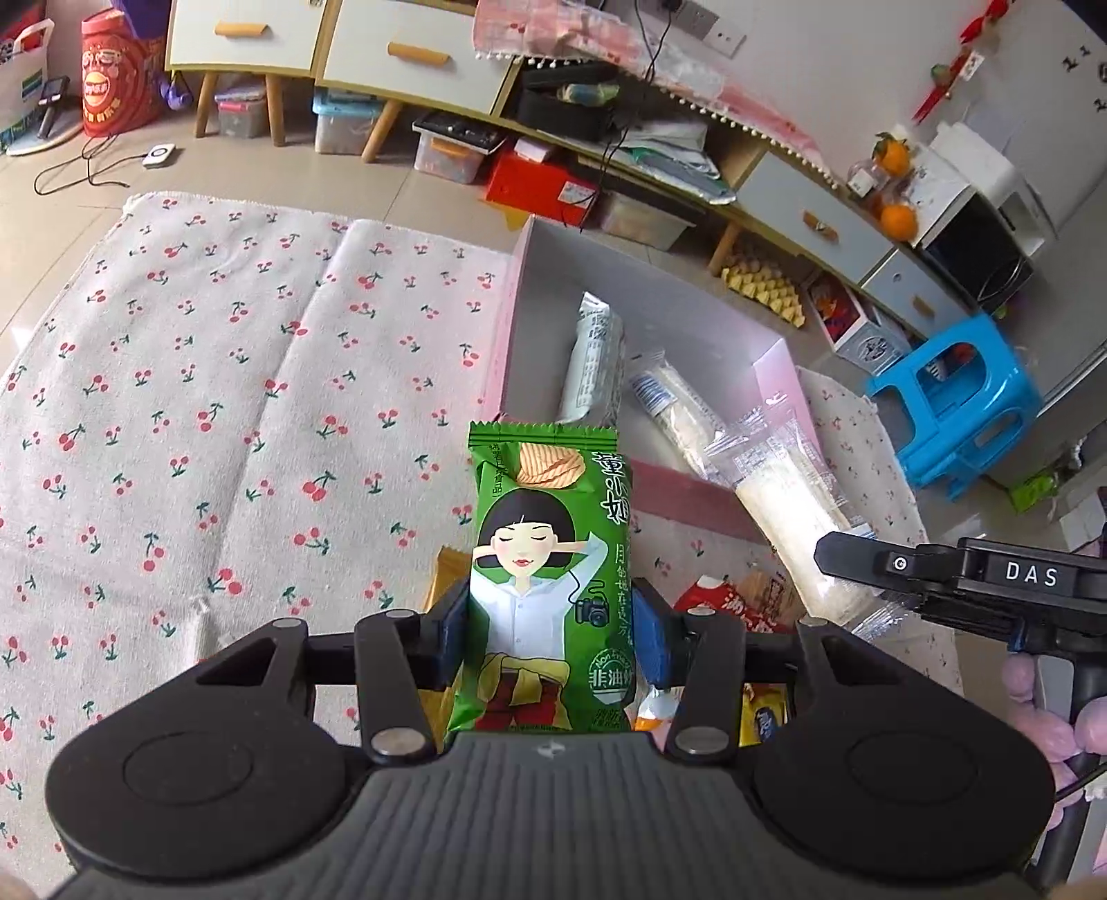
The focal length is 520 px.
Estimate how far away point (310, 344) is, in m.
0.271
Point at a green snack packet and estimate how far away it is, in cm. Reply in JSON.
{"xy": [547, 635], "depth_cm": 12.7}
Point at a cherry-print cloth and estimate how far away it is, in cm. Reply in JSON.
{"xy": [240, 408], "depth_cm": 23.6}
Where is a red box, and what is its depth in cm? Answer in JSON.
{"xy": [544, 189], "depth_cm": 98.1}
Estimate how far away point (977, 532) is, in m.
1.301
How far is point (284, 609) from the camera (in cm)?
20.0
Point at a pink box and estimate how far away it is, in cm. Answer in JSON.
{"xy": [739, 367], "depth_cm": 43.8}
